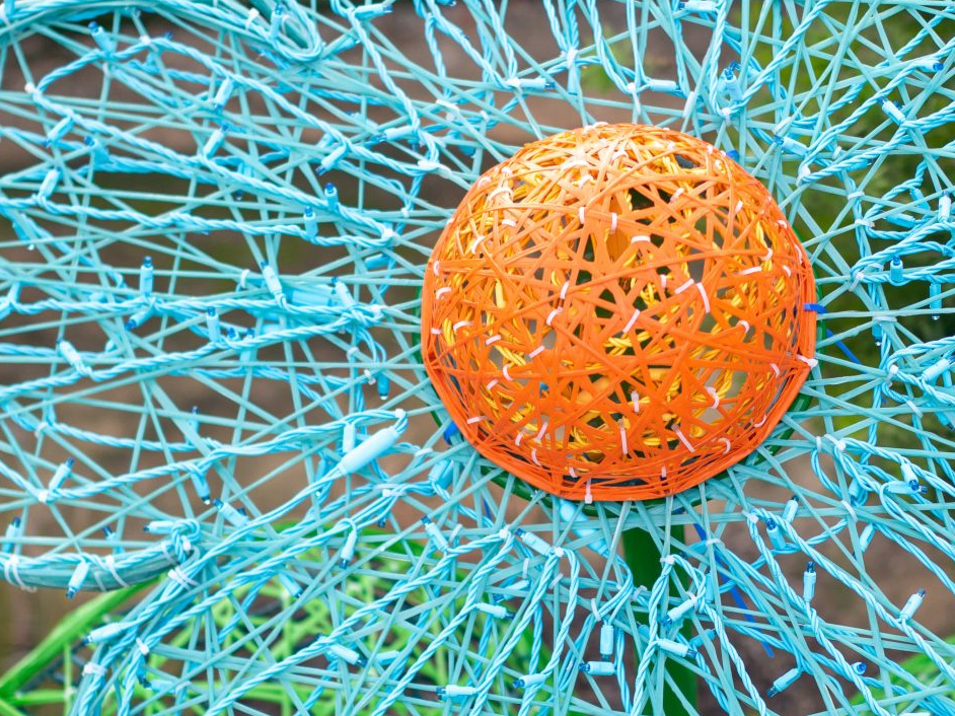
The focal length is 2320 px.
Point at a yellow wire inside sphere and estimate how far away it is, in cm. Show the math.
Position in the image: (615, 310)
Edges: (423, 342), (812, 285)
Apparent span = √((812 − 423)² + (342 − 285)²) = 393 px
Real span ≈ 18.6 cm
Distance from the camera = focal length × real span / apparent span = 2320 × 18.6 / 393 = 109.8 cm
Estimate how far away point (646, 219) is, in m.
1.089
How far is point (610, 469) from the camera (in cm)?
111.3
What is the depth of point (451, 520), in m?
1.190
